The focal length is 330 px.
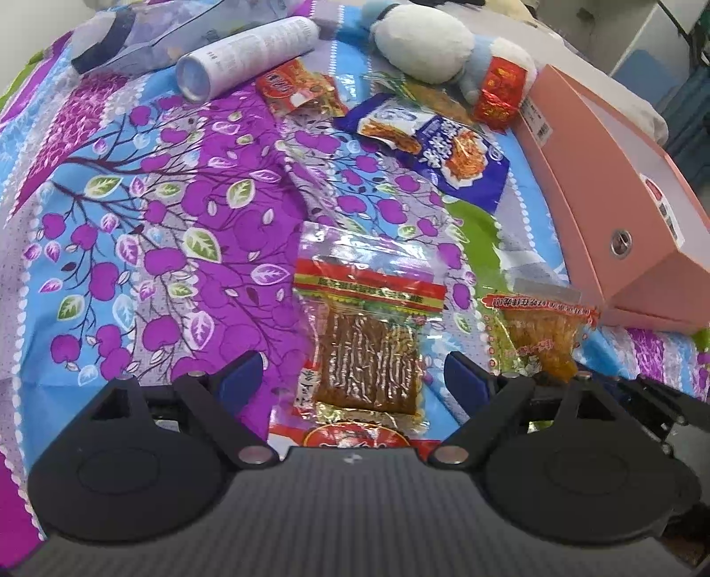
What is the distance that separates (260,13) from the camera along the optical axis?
0.284m

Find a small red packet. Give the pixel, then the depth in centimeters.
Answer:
(297,87), 28.4 centimeters

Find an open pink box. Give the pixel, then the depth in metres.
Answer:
[613,213], 0.225 metres

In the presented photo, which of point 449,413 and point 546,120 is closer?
point 449,413

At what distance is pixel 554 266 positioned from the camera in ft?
0.913

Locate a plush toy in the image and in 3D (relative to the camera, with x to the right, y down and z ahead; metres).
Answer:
[422, 45], at (0.084, -0.290, 0.332)

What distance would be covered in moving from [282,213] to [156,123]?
0.160 meters

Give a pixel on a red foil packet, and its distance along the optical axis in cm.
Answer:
[499, 96], 35.3 cm

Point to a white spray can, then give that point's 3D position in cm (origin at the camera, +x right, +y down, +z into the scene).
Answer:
(249, 56), at (-10.9, -23.0, 27.5)

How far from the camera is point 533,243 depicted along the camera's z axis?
28.5 centimetres

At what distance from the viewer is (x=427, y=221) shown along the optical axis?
0.848ft

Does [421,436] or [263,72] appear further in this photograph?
[263,72]

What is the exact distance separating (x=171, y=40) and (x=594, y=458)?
424 millimetres

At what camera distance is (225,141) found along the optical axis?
23.5 centimetres

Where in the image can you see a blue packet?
(444, 147)

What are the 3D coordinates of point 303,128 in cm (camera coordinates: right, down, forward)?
(-4.7, -13.8, 28.2)

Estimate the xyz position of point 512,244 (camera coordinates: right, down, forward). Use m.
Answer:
(0.134, -0.029, 0.260)

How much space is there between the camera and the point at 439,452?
6.1cm

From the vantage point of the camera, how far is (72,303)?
14.3 centimetres

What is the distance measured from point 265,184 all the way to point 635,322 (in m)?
0.372

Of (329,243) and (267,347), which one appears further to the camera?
(329,243)

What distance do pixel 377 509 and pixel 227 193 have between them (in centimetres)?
21.2

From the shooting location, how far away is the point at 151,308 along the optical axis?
0.547ft
